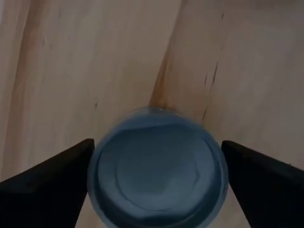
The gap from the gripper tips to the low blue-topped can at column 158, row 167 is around 1.6 centimeters.
